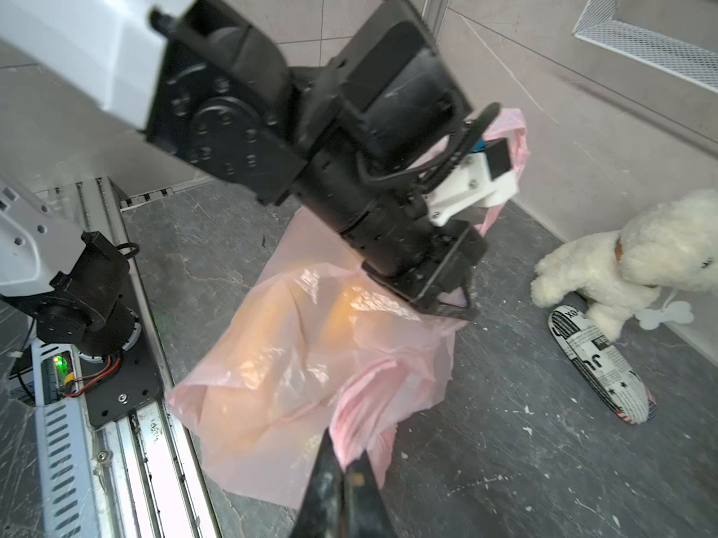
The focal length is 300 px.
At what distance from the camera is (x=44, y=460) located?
0.29 m

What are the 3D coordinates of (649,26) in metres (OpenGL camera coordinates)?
(0.422, 0.330, -0.459)

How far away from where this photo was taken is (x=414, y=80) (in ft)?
0.48

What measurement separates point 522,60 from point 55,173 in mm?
864

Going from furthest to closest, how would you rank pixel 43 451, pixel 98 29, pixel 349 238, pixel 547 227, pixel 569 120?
pixel 547 227, pixel 569 120, pixel 43 451, pixel 349 238, pixel 98 29

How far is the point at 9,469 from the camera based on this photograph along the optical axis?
0.28m

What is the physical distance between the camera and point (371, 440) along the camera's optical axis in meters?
0.09

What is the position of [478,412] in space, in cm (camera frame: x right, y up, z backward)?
(15.2, -17.2, -39.3)

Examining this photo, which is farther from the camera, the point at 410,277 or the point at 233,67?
the point at 410,277

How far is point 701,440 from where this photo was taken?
1.390ft

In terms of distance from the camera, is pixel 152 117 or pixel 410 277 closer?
pixel 152 117

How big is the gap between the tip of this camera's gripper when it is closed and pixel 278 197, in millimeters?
130

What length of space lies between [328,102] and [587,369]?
0.48 m

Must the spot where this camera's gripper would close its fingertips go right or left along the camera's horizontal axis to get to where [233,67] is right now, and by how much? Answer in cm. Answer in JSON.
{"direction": "left", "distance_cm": 5.2}

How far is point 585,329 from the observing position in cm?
45.1

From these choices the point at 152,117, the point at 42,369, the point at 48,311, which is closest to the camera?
the point at 152,117

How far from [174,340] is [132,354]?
45 millimetres

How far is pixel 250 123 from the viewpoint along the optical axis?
14.3cm

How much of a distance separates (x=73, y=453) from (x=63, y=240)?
210 mm

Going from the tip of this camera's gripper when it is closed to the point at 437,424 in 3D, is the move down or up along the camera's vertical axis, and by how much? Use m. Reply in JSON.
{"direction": "down", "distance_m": 0.129}

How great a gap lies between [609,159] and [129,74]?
692mm

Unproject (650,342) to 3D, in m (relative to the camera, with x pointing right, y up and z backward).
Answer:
(0.470, -0.111, -0.507)

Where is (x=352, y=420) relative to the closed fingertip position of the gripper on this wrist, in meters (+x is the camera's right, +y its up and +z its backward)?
(0.001, 0.009, 0.005)

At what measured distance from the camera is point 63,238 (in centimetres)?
24.7

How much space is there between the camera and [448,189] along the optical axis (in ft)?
0.80

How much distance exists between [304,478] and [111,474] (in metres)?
0.21

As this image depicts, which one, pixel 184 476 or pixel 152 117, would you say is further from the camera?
pixel 184 476
